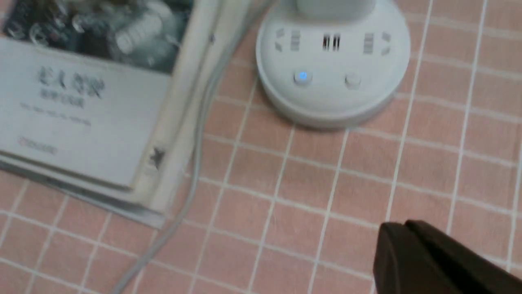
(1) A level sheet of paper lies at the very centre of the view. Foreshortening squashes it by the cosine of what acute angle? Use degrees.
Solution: 17
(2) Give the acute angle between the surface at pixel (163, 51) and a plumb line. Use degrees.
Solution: 88
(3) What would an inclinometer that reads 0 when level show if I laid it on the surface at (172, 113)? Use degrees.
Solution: 49
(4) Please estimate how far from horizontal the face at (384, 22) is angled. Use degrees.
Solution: 3
